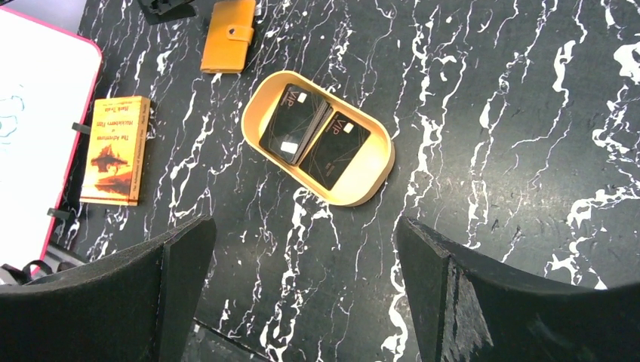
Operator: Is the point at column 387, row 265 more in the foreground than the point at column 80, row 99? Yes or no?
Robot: Yes.
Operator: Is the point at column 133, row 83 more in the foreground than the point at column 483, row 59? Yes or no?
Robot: No.
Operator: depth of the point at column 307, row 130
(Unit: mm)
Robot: ~387 millimetres.
